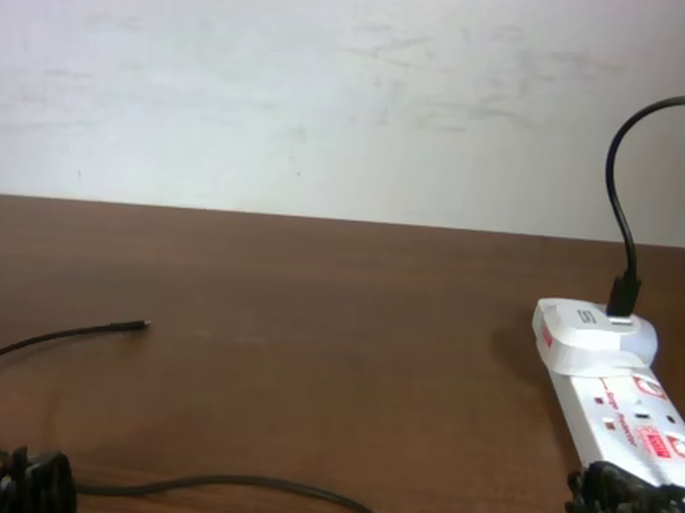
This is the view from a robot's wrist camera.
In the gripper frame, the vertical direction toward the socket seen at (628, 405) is down.
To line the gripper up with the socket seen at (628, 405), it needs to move 7.2 in to the right.
